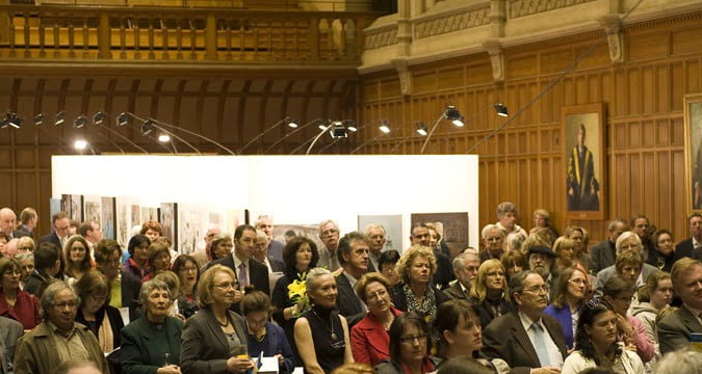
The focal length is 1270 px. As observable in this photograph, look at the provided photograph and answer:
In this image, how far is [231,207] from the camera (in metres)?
12.0

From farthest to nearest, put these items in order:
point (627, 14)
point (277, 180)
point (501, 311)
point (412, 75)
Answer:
point (412, 75) → point (627, 14) → point (277, 180) → point (501, 311)

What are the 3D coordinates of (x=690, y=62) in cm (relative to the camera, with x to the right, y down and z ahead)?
(386, -142, 1432)

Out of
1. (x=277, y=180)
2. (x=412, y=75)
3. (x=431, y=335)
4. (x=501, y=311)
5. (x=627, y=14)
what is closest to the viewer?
(x=431, y=335)

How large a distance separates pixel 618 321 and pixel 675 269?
60 centimetres

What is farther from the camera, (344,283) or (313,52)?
(313,52)

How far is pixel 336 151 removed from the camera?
23.3m

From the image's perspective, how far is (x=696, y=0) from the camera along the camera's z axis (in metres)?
13.8

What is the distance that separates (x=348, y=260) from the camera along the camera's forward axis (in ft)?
27.8

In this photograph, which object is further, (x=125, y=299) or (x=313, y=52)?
(x=313, y=52)

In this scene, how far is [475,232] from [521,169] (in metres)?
4.82

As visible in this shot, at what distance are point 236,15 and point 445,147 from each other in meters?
4.60

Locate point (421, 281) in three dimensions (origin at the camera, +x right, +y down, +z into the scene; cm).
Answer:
(45, 60, 811)

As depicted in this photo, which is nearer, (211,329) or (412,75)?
(211,329)

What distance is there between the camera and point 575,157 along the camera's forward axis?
639 inches

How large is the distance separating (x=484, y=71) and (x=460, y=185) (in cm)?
596

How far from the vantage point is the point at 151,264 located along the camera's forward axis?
9.60 m

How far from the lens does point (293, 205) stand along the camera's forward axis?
38.7 ft

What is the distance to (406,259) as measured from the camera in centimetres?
825

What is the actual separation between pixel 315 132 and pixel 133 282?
44.6 ft

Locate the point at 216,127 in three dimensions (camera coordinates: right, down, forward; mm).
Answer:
(-2394, -1067, 22833)

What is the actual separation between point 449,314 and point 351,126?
980 centimetres

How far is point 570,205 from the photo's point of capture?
16337 mm
